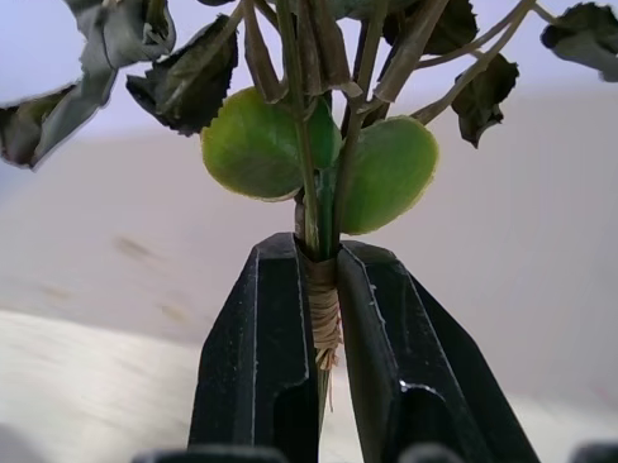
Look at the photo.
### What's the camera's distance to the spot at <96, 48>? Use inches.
4 in.

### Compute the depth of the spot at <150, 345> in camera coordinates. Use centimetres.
41 cm.

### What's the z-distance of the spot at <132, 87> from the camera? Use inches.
4 in.

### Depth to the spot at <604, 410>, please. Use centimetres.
28 cm.

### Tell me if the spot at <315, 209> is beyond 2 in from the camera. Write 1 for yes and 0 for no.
1

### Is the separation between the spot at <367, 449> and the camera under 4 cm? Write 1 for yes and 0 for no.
0

